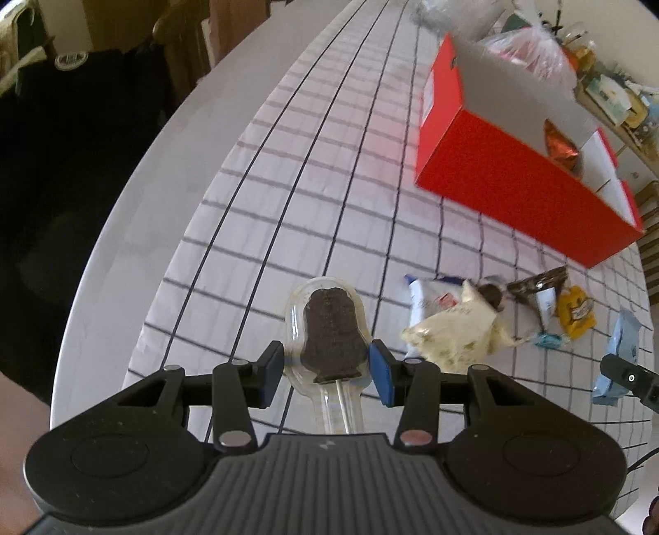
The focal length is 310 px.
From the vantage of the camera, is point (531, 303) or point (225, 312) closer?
point (225, 312)

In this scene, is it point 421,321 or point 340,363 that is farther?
point 421,321

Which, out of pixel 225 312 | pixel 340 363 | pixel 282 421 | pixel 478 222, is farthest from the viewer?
pixel 478 222

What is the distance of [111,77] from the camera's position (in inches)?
15.15

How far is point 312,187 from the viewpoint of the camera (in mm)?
267

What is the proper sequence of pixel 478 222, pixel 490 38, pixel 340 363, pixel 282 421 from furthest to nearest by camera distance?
pixel 490 38 → pixel 478 222 → pixel 282 421 → pixel 340 363

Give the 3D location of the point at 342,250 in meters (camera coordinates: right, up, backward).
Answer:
(0.012, 0.019, -0.247)

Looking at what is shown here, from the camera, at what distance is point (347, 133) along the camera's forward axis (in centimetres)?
30.3

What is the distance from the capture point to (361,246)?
251mm

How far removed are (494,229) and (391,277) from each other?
0.14 metres

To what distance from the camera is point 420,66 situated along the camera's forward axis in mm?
403

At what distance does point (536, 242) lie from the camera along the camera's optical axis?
0.29 meters

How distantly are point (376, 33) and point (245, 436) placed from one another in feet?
2.06

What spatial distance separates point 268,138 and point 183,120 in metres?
0.10

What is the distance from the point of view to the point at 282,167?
271 millimetres

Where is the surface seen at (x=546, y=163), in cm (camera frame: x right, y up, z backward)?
(18.3, 9.2, -19.5)

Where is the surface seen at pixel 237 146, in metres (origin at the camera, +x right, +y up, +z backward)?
(-0.087, 0.125, -0.274)

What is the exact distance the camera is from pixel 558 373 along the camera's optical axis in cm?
23.4

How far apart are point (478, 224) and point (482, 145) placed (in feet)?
0.31

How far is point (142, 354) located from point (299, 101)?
0.30 metres

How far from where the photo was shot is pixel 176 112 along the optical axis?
0.29m

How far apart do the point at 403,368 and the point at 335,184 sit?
20.6 cm

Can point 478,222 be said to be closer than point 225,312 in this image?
No
